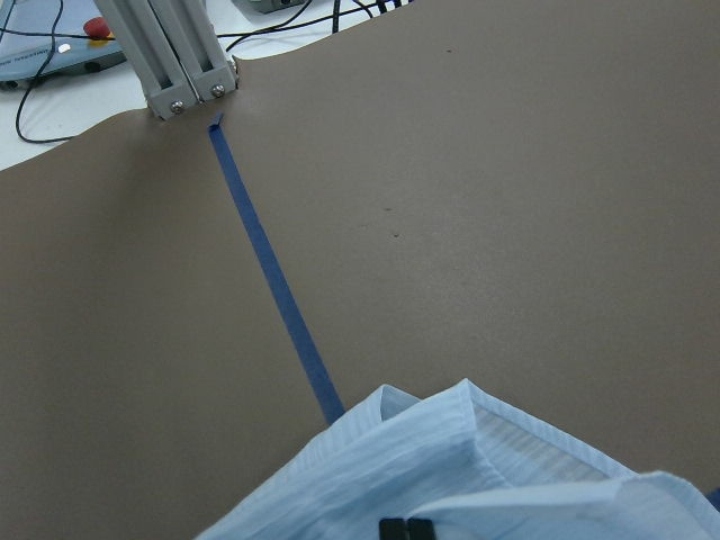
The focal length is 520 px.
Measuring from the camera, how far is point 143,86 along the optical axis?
372mm

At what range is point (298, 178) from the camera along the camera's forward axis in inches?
13.51

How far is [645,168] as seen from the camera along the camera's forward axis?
11.82 inches

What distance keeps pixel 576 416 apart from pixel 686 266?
0.101 meters

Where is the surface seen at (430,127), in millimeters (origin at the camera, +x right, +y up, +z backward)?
(46, 95, -351)

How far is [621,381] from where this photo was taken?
236 mm

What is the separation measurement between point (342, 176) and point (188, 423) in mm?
175

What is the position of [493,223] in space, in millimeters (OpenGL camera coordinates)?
(75, 26, -297)

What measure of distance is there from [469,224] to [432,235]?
0.022 metres

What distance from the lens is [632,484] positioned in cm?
18.3

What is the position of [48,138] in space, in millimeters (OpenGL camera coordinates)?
(-360, 149, -598)

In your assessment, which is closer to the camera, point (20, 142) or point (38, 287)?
point (38, 287)

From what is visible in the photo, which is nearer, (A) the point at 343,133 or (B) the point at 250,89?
(A) the point at 343,133

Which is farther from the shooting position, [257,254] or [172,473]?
[257,254]

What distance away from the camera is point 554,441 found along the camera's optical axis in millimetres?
224

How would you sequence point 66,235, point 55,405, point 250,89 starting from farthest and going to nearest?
point 250,89 > point 66,235 > point 55,405

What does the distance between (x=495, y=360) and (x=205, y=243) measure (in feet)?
0.617

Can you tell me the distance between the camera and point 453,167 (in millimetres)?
327

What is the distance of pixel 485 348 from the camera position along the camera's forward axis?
0.256 metres

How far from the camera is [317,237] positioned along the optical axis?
31.2cm

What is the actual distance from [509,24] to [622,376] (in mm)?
290

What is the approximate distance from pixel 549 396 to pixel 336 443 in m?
0.099

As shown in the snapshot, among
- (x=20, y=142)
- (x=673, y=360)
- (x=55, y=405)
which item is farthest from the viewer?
(x=20, y=142)
